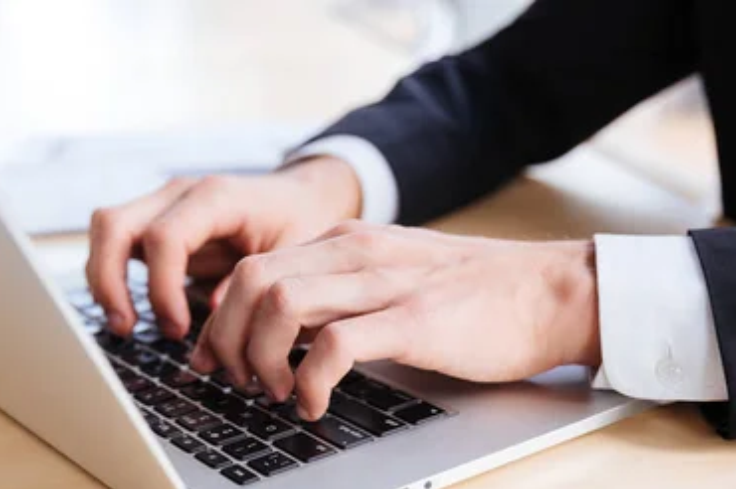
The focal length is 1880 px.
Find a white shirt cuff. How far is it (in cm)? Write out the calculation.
Pixel: (657, 321)
Edge pixels: (631, 237), (679, 400)
Apparent size = sqrt((679 - 631)^2 + (400 - 237)^2) = 170 px
True size ≈ 8.1 cm
Distance from the camera = focal length * true size / apparent size = 1880 * 8.1 / 170 = 89.6 cm
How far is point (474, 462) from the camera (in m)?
0.828
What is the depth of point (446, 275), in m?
0.903
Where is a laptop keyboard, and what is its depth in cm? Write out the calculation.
Pixel: (243, 412)
Edge pixels: (72, 305), (442, 416)
Apparent size = sqrt((442 - 72)^2 + (416 - 305)^2) = 386 px
True size ≈ 17.9 cm
Distance from the camera = focal length * true size / apparent size = 1880 * 17.9 / 386 = 87.2 cm
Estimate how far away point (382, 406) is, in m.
0.877
